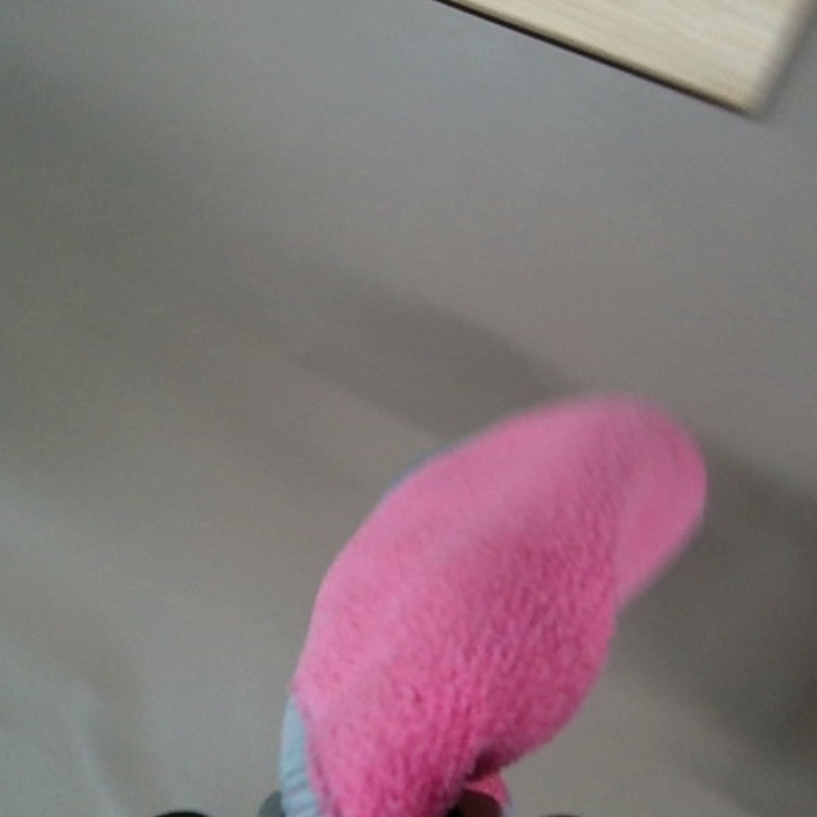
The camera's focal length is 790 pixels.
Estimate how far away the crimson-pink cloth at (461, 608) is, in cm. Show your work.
True span ≈ 6.9 cm
Edge pixels: (368, 519), (572, 716)
Apparent span = sqrt((572 - 368)^2 + (716 - 519)^2) = 284 px
Depth = focal length * true span / apparent span = 790 * 6.9 / 284 = 19.2 cm
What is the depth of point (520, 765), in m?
0.49
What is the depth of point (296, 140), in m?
0.43
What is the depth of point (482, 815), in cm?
12.5
